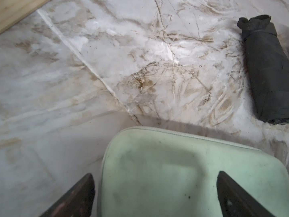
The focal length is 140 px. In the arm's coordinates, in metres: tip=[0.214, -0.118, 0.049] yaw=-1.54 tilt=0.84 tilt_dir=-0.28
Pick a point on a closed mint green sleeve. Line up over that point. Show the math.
Closed mint green sleeve: at (185, 175)
Where the gripper would land: (156, 179)
Offset right in the picture ≈ 0.020 m
Offset up in the picture ≈ 0.001 m
Picture right, in the arm's axes = (cos(yaw), sin(yaw)) = (cos(-1.54), sin(-1.54)) = (0.031, -1.000)
Picture up, in the arm's axes = (-sin(yaw), cos(yaw)) = (1.000, 0.031)
Move = offset right · picture right + offset up · picture up = 0.020 · (0.031, -1.000) + 0.001 · (1.000, 0.031) = (0.002, -0.020) m
New position = tip + move = (0.214, -0.118) + (0.002, -0.020) = (0.216, -0.138) m
Length of the move = √(0.002² + (-0.020)²) = 0.02010 m
Lined up before moving (within 0.02 m)? 0.02010 ≥ 0.02, so no
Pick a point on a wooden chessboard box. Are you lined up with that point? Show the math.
Wooden chessboard box: at (7, 2)
Where the gripper would land: (156, 179)
Offset right in the picture ≈ -0.130 m
Offset up in the picture ≈ 0.135 m
Picture right, in the arm's axes = (cos(yaw), sin(yaw)) = (cos(-1.54), sin(-1.54)) = (0.031, -1.000)
Picture up, in the arm's axes = (-sin(yaw), cos(yaw)) = (1.000, 0.031)
Move = offset right · picture right + offset up · picture up = -0.130 · (0.031, -1.000) + 0.135 · (1.000, 0.031) = (0.131, 0.134) m
New position = tip + move = (0.214, -0.118) + (0.131, 0.134) = (0.345, 0.016) m
Length of the move = √(0.131² + 0.134²) = 0.187 m
Lined up (within 0.02 m)? 0.187 ≥ 0.02, so no
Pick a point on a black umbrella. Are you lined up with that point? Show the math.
Black umbrella: at (268, 75)
Where the gripper would land: (156, 179)
Offset right in the picture ≈ 0.159 m
Offset up in the picture ≈ 0.106 m
Picture right, in the arm's axes = (cos(yaw), sin(yaw)) = (cos(-1.54), sin(-1.54)) = (0.031, -1.000)
Picture up, in the arm's axes = (-sin(yaw), cos(yaw)) = (1.000, 0.031)
Move = offset right · picture right + offset up · picture up = 0.159 · (0.031, -1.000) + 0.106 · (1.000, 0.031) = (0.111, -0.156) m
New position = tip + move = (0.214, -0.118) + (0.111, -0.156) = (0.325, -0.274) m
Length of the move = √(0.111² + (-0.156)²) = 0.191 m
Lined up (within 0.02 m)? 0.191 ≥ 0.02, so no
